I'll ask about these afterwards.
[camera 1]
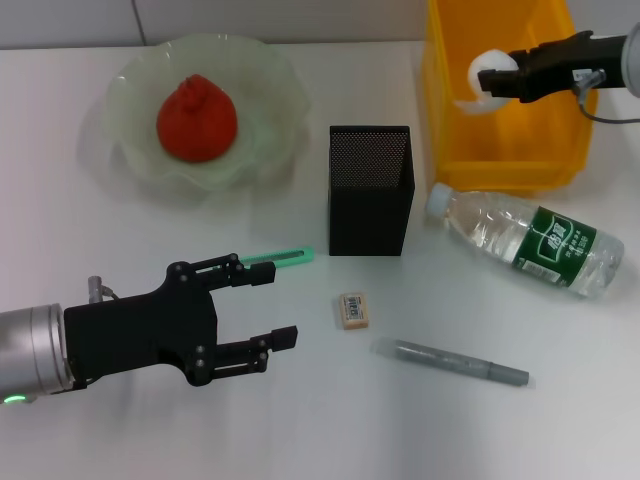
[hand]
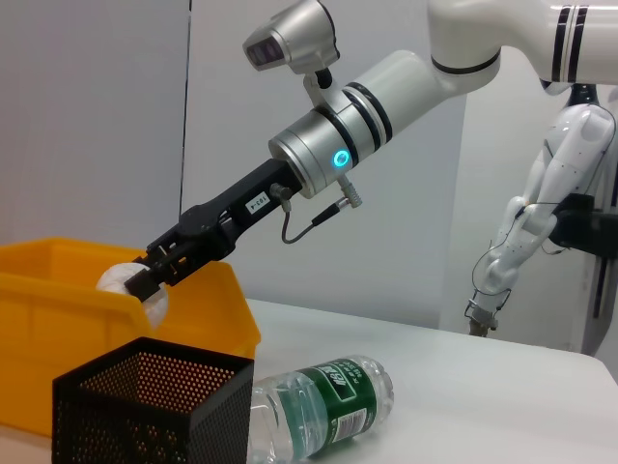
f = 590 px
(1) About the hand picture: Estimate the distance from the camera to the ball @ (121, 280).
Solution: approximately 45.0cm
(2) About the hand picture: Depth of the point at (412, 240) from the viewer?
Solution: approximately 83.1cm
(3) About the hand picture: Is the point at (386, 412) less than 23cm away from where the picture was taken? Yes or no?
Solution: no
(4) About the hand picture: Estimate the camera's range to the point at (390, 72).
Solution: approximately 51.9cm
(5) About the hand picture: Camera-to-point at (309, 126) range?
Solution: approximately 50.3cm
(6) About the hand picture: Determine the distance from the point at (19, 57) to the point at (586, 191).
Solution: approximately 166.2cm
